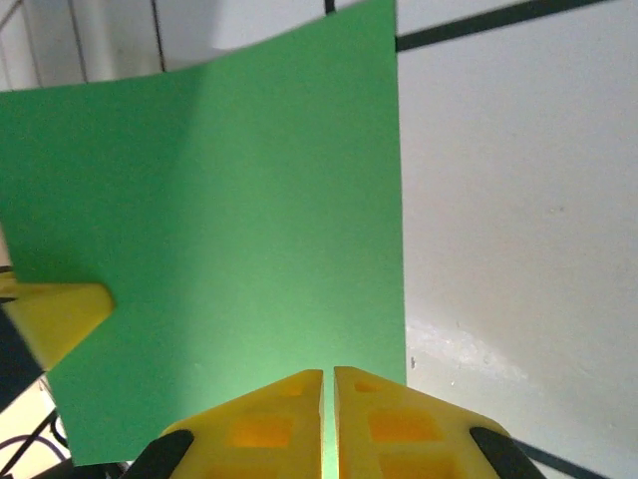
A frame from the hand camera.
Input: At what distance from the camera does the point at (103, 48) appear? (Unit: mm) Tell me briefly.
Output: It's about 214 mm away.
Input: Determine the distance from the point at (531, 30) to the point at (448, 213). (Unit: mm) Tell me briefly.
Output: Looks like 42 mm.
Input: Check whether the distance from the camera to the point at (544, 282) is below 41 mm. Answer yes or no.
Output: No
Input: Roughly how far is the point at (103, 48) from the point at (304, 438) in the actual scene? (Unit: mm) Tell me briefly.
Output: ~236 mm
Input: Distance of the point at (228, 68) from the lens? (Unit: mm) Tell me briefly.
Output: That's 144 mm.
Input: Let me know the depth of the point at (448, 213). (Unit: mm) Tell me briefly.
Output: The depth is 98 mm.
